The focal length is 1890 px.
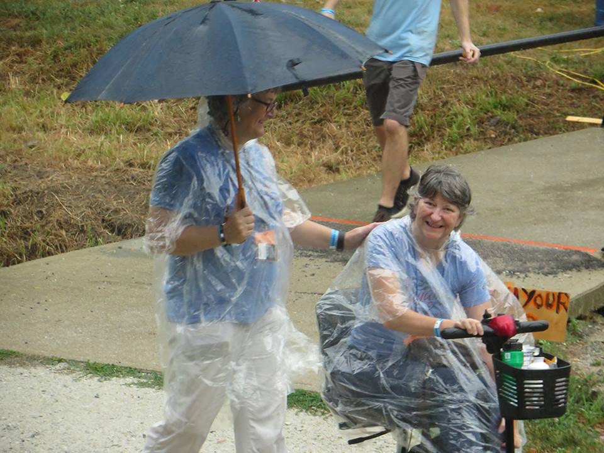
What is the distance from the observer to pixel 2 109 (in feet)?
63.1

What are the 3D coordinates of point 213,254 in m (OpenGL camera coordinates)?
(-0.28, -0.09, -6.08)

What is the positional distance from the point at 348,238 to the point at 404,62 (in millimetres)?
5217

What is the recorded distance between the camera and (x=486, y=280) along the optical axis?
21.3ft

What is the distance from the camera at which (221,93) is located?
17.4 feet

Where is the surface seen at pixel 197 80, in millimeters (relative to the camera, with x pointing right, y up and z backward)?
(-300, 418, -5410)

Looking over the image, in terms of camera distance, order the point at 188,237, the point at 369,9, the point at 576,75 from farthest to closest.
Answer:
the point at 369,9, the point at 576,75, the point at 188,237

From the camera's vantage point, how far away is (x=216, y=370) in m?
6.09

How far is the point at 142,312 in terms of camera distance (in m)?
10.3

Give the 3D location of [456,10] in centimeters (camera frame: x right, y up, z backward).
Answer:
(106, 148, -1296)

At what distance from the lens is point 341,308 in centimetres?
667

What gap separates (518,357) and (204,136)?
1.28 metres

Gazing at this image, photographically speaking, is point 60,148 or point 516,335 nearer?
point 516,335

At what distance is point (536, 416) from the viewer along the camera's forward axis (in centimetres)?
542

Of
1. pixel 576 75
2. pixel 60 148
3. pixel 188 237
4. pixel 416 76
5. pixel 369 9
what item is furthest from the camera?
pixel 369 9

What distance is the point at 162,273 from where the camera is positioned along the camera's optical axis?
20.5ft

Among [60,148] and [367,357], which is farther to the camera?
[60,148]

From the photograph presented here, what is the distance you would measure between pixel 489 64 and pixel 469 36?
8.08 metres

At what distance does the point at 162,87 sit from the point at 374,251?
47.0 inches

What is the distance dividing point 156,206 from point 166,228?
0.28ft

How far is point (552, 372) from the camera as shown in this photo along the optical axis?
17.7 ft

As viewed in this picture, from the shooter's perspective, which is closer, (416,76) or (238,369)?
(238,369)

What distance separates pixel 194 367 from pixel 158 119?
13195 mm
